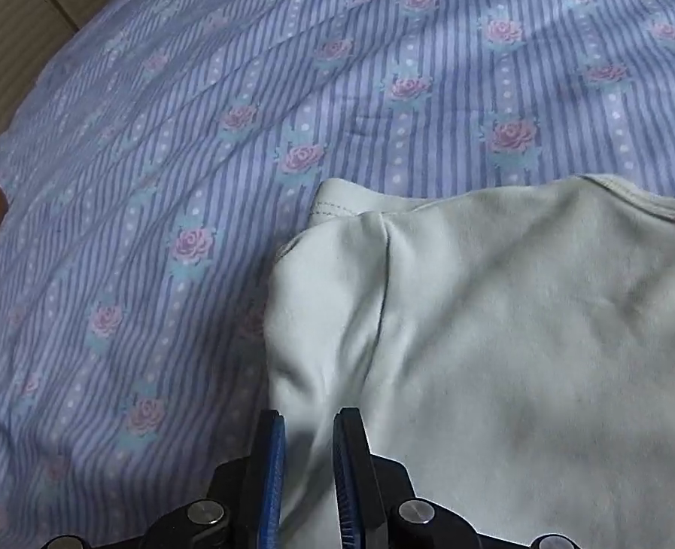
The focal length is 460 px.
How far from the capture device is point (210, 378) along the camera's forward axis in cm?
18.7

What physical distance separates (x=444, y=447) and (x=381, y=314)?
4.7cm

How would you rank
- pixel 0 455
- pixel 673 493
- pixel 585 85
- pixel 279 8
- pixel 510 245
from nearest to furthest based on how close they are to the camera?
pixel 673 493 → pixel 510 245 → pixel 585 85 → pixel 0 455 → pixel 279 8

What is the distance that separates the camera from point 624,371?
4.55 inches

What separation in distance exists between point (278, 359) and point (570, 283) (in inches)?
3.71

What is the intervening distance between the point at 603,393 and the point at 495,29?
20.6cm

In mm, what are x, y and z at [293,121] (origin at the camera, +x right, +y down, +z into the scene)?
(-23, -81, 237)

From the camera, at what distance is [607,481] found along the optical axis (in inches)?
4.17

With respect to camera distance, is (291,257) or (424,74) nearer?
(291,257)

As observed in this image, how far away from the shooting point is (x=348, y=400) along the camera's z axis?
0.455 feet

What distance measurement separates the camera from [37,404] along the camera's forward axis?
0.705ft

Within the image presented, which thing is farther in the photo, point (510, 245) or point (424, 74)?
point (424, 74)

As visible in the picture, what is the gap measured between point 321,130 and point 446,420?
0.161 metres

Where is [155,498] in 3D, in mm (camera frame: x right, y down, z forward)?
(-73, 91, 163)

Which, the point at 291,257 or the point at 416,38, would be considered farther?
the point at 416,38

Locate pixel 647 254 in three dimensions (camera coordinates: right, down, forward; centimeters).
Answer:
(9.9, -0.8, 12.5)

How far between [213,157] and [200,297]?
0.292 feet

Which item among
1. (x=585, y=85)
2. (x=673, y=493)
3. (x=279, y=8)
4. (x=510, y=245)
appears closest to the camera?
(x=673, y=493)

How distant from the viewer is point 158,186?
0.845 feet

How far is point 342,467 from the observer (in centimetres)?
9.5

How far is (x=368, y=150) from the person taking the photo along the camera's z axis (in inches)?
8.49

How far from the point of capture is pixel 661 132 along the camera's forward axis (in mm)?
163

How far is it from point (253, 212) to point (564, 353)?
0.515ft
